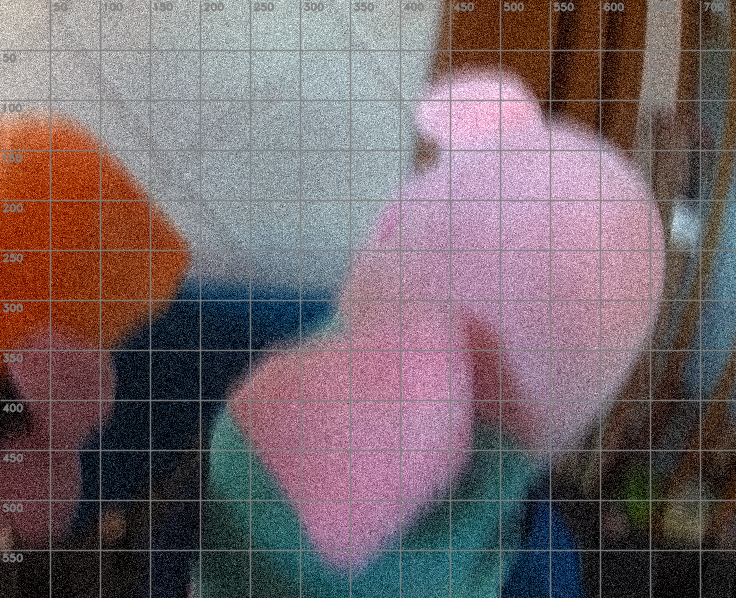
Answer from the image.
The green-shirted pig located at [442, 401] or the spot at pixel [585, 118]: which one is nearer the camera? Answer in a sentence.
The green-shirted pig located at [442, 401] is closest.
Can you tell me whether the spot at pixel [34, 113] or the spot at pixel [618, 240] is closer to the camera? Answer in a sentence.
That would be the spot at pixel [618, 240].
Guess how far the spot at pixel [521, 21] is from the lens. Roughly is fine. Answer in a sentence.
It's about 622 millimetres away.
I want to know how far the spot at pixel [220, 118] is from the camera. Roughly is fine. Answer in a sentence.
The camera is 662 millimetres from the spot at pixel [220, 118].
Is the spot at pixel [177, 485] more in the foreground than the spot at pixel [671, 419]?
yes
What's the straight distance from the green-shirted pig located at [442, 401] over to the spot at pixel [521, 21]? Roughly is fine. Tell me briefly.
About 800 millimetres.
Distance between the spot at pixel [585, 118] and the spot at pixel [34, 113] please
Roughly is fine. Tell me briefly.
Roughly 1026 millimetres in a straight line.
